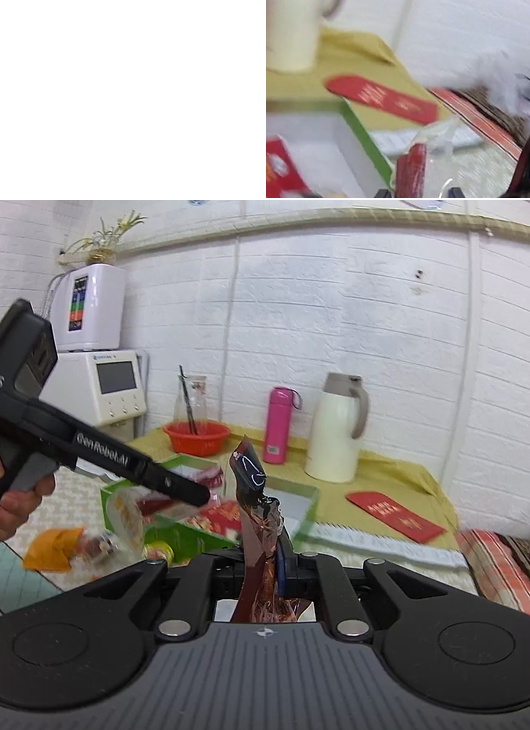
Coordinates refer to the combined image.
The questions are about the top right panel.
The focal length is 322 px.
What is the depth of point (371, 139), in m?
0.365
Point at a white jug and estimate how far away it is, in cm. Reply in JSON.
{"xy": [297, 3], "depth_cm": 53.0}
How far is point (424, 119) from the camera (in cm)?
59.7
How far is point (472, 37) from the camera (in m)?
1.012
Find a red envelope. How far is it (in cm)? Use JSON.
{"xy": [383, 96], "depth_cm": 62.5}
